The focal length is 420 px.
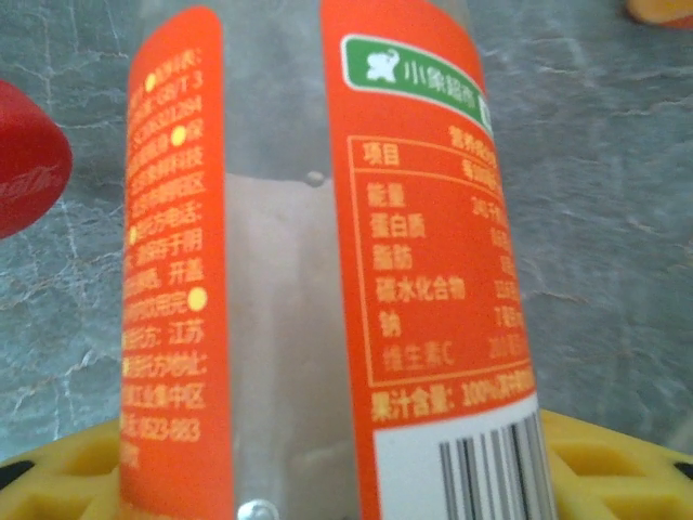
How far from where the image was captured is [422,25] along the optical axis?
6.3 centimetres

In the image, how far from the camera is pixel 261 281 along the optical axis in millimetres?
53

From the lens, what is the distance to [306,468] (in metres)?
0.049

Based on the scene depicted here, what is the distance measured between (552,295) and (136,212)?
99 mm

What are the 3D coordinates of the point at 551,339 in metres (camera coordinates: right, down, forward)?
(0.052, 0.022, 0.109)

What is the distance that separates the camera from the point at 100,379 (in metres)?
0.103

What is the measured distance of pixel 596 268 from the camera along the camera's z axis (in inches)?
4.40

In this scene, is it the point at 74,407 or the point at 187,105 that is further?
the point at 74,407

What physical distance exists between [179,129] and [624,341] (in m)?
0.116

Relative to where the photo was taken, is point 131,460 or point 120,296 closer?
point 131,460

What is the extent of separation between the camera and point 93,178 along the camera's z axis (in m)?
0.108

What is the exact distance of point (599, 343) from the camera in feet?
0.360

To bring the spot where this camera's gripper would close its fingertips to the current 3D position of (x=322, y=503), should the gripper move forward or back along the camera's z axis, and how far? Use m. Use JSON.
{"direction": "back", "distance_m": 0.046}

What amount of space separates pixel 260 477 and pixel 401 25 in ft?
0.206

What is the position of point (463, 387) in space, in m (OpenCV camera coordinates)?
(0.014, 0.016, 0.052)

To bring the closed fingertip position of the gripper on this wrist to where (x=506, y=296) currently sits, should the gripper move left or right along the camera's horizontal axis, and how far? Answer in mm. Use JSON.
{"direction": "right", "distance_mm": 22}

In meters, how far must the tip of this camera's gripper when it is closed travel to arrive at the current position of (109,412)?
0.060

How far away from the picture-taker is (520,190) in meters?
0.113

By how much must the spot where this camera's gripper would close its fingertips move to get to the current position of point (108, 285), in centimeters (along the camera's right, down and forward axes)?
(-6.1, -2.8, 1.2)

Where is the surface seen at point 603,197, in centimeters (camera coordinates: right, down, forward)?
(6.9, -1.6, 11.4)

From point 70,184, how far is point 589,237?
13.6cm

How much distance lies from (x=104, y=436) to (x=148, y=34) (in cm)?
6.7

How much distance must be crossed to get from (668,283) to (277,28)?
0.382 feet

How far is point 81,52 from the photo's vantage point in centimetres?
11.1

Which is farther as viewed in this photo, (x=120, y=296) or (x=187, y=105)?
(x=120, y=296)
